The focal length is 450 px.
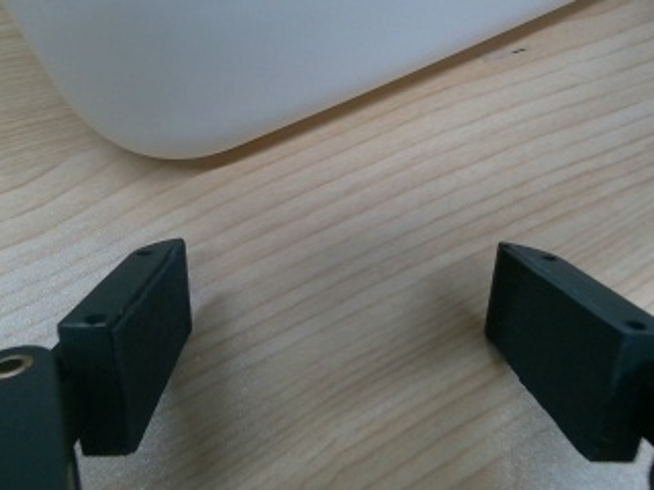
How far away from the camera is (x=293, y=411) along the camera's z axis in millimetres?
98

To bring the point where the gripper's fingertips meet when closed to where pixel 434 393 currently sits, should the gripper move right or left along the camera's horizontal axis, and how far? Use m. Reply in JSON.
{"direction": "right", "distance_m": 0.022}

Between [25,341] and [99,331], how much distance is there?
2.13 inches

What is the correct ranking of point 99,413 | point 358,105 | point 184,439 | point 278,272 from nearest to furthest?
point 99,413, point 184,439, point 278,272, point 358,105

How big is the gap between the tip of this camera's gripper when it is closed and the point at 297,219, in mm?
19

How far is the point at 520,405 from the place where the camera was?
102mm

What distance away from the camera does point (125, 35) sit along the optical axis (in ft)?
0.288

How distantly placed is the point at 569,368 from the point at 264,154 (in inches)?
3.73

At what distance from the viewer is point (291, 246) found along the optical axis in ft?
0.386

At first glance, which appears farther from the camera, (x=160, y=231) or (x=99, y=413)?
(x=160, y=231)

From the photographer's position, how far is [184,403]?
0.097 m

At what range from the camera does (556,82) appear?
153mm

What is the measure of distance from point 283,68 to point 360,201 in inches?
1.62

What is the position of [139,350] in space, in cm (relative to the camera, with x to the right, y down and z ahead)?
(-3.1, 1.7, 7.0)

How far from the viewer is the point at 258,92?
10.9 cm

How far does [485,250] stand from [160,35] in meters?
0.094

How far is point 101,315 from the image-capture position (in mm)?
65

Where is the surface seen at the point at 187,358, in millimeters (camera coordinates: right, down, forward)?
(-33, 27, 102)

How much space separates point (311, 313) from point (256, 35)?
0.065 meters

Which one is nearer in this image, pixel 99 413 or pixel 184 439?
pixel 99 413

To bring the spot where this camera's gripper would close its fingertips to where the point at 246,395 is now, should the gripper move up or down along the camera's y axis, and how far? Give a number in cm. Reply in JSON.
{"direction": "down", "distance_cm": 2.6}

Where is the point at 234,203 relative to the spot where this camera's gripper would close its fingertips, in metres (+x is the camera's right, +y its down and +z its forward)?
(-0.028, -0.019, 0.009)

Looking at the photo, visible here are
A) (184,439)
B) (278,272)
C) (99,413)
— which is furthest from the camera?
(278,272)

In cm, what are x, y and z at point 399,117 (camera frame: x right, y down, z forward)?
(2.3, -4.0, 14.2)

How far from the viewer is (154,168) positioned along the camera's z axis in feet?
0.413

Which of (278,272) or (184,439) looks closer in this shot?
(184,439)

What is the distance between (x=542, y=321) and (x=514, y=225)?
56 mm
